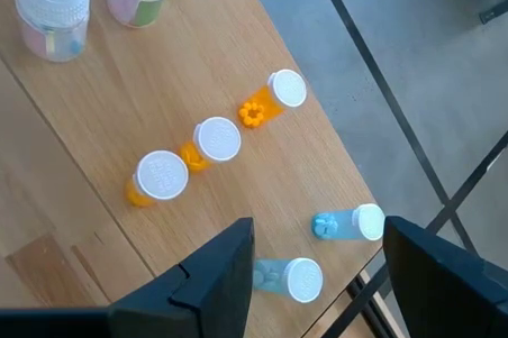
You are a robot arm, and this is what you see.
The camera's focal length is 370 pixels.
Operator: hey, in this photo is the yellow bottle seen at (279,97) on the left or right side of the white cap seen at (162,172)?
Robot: Right
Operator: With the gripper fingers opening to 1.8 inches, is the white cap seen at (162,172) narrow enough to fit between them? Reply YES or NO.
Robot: YES
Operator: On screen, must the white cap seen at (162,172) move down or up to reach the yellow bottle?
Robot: Up
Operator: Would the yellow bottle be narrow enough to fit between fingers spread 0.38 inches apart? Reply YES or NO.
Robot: NO
